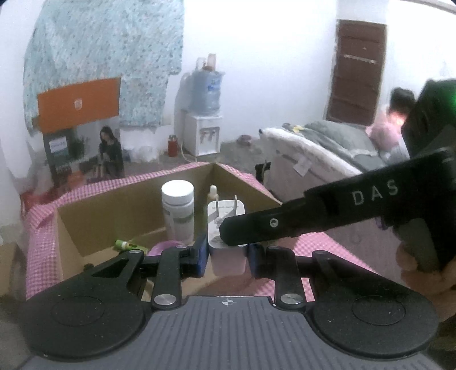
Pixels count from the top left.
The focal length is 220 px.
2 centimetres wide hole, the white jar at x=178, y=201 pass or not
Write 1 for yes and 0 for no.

0

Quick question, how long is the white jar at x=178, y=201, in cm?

The span of the white jar at x=178, y=201 along its longest direction is 10.2 centimetres.

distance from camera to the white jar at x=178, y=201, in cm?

In this image, the depth of the white jar at x=178, y=201 is roughly 31.0 centimetres.

